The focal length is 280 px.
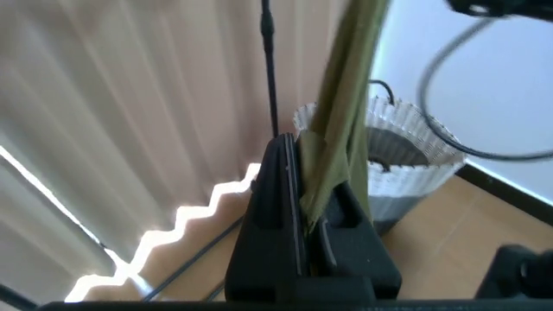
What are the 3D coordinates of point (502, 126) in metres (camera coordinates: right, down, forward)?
(0.929, -0.110, 1.122)

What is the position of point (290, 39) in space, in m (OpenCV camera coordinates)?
(0.069, -0.441, 1.079)

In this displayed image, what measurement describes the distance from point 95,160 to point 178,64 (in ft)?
1.218

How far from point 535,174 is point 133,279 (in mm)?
1631

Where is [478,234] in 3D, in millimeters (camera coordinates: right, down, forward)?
(828, 325, 1115)

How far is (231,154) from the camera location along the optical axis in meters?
1.170

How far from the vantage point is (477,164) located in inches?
49.76

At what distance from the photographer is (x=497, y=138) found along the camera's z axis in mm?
1153

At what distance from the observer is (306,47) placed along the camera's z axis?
3.790 feet

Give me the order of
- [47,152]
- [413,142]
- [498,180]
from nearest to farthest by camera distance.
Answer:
[47,152] → [413,142] → [498,180]

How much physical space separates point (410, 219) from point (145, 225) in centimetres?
106.8

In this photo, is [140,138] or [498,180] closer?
[140,138]

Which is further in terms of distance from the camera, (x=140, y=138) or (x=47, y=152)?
(x=140, y=138)

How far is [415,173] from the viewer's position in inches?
31.16

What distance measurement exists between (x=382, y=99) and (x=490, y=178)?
69.9 centimetres

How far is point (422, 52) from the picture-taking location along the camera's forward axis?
124.0cm

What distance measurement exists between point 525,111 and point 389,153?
517 millimetres

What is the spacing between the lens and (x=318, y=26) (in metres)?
1.139

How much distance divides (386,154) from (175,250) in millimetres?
930

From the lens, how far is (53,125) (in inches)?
27.90

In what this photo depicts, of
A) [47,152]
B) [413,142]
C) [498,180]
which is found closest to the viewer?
[47,152]

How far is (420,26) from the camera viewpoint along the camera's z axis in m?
1.184
